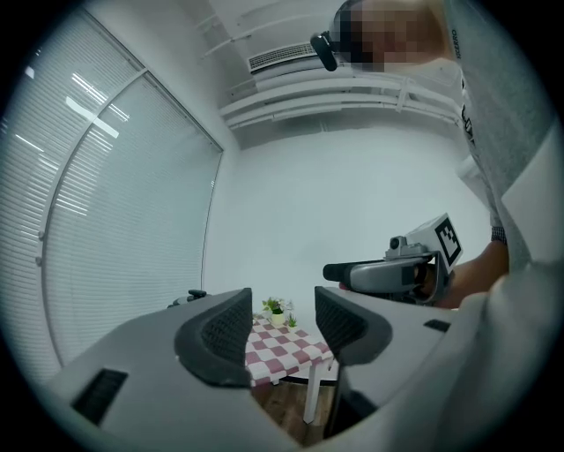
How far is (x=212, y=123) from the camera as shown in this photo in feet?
3.60

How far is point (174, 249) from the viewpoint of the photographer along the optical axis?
0.77 metres

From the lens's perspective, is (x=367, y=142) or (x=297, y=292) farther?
(x=367, y=142)

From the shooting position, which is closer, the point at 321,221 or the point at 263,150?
the point at 321,221

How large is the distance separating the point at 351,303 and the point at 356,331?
0.02 m

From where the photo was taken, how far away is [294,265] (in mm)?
1055

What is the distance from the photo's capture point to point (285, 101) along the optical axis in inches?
44.01

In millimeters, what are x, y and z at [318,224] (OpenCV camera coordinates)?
(301, 7, 1091)

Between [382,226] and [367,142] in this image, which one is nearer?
[382,226]

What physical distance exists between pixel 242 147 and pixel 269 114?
0.59 meters

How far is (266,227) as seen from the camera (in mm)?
1213

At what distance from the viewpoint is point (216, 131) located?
1.16 metres

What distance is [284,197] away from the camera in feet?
4.09

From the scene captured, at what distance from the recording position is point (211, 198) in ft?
3.77

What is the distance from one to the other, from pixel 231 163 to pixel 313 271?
1444 mm

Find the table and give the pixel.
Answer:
(282,348)

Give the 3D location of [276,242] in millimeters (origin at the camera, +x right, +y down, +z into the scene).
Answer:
(-56, 162, 1150)

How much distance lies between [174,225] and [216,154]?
0.87 metres
